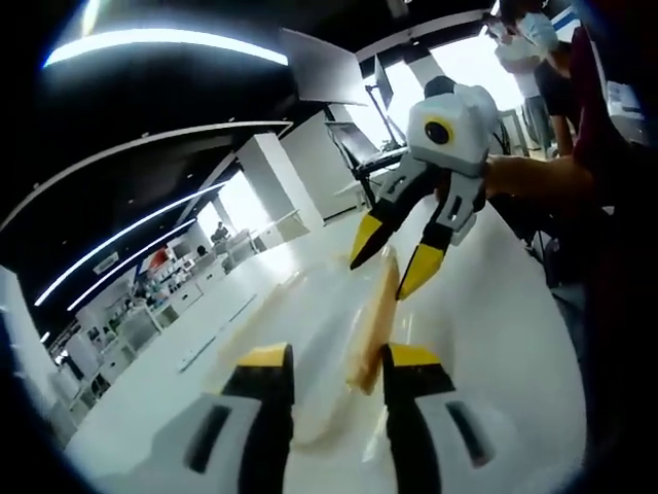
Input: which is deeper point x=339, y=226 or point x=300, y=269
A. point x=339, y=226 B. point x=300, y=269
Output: A.
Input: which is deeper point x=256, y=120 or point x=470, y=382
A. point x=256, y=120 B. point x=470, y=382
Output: A.
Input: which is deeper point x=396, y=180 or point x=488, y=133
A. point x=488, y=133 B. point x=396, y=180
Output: B.
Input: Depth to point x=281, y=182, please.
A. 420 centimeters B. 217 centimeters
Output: A.
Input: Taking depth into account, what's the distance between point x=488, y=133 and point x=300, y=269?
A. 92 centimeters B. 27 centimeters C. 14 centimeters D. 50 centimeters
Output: D.
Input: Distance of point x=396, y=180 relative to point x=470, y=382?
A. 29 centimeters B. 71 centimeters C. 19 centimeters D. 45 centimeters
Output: C.
